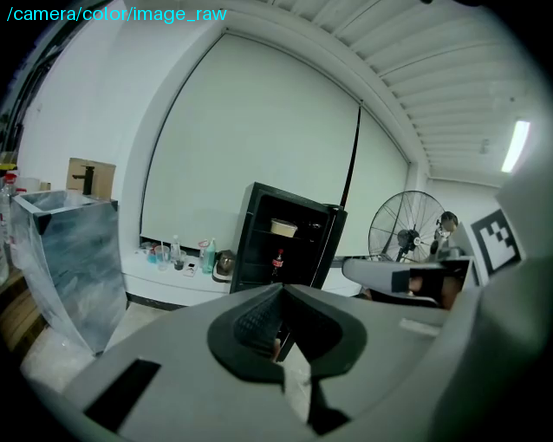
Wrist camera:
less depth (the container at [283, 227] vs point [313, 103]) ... the container at [283, 227]
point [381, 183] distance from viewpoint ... 61 inches
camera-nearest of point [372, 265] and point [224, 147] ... point [372, 265]
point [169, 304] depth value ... 25 inches
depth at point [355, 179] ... 52 inches
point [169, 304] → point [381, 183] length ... 105 inches
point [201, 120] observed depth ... 30 inches
